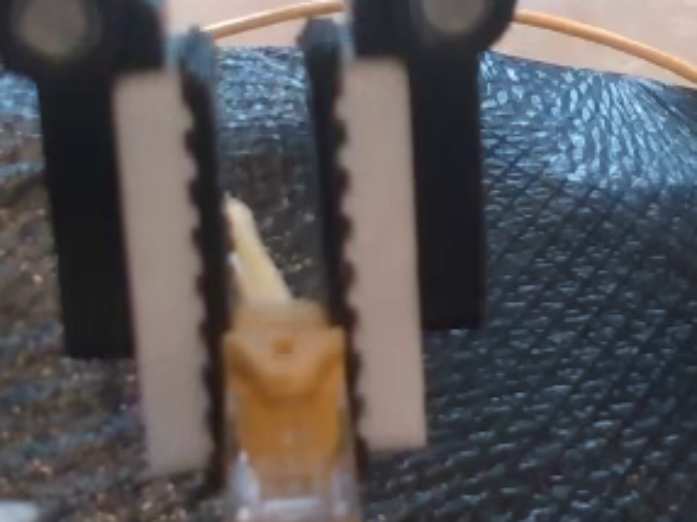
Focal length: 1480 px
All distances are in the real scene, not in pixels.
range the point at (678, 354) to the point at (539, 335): 1.7 in
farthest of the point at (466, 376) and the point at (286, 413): the point at (466, 376)
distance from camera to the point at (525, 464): 16.9 in
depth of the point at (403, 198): 5.5 in
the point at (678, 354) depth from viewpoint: 18.1 in
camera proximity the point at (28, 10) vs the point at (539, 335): the point at (28, 10)
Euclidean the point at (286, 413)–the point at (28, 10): 1.7 in
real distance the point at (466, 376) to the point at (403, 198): 12.3 in
